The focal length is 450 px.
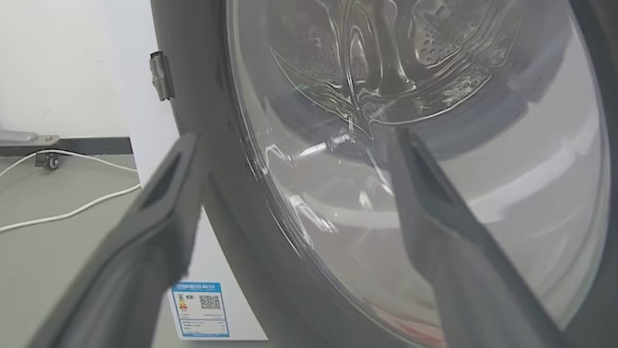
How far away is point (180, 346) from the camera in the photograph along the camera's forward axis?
72.1 centimetres

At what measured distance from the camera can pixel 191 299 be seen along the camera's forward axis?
0.640m

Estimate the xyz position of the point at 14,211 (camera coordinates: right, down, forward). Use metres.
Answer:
(-0.663, 0.083, 1.031)

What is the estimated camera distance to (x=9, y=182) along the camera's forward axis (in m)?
1.128

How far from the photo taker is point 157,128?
487mm

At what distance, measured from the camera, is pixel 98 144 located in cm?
119.6

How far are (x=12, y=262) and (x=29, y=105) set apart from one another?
1.454 ft

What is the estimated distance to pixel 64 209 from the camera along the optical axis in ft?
3.365

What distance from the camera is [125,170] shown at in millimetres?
1141

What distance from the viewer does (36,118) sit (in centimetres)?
115.5

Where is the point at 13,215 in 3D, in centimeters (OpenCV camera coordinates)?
(-65.3, 9.1, 101.4)

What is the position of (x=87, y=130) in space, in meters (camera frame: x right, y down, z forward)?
(-0.579, -0.115, 1.173)

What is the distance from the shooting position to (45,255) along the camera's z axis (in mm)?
909
